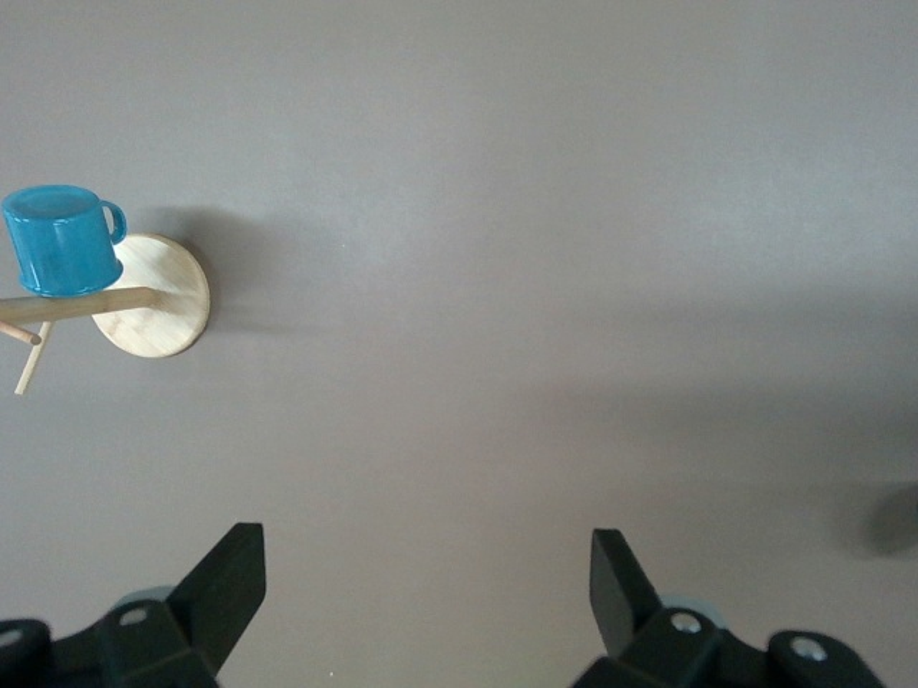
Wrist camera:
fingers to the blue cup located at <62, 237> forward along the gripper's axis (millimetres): 280
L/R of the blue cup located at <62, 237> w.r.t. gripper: left
